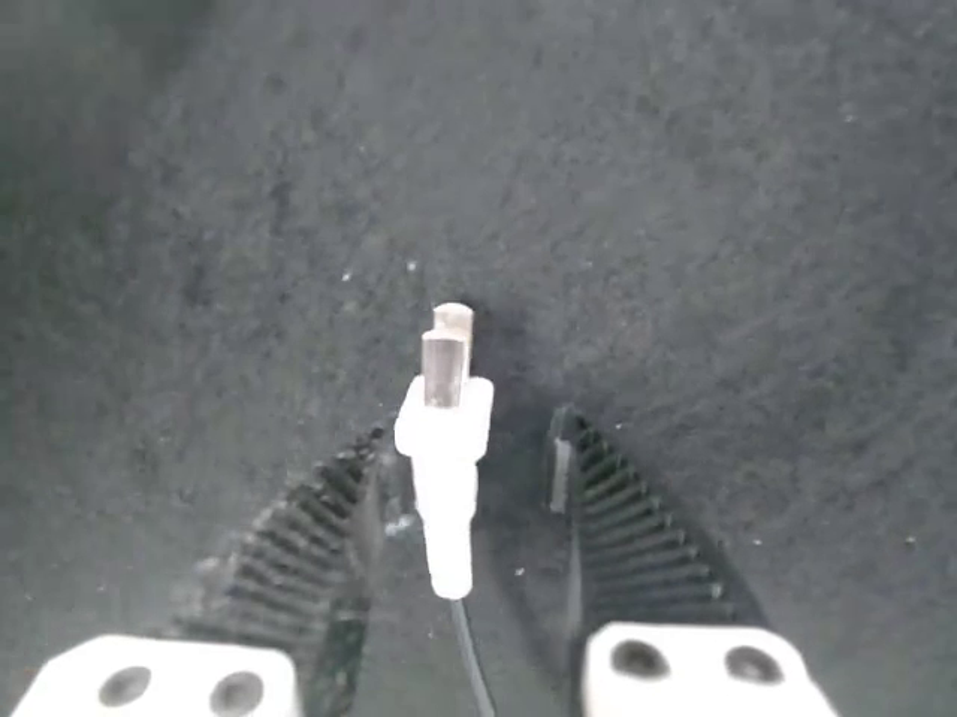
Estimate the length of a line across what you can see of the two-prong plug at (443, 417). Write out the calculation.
True size: about 4.6 cm
Endpoints: (427, 559), (456, 304)
Size in pixels = sqrt((456 - 427)^2 + (559 - 304)^2) = 257 px
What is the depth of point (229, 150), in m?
0.11
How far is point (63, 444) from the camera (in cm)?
12.6
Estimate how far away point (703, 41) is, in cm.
10.1
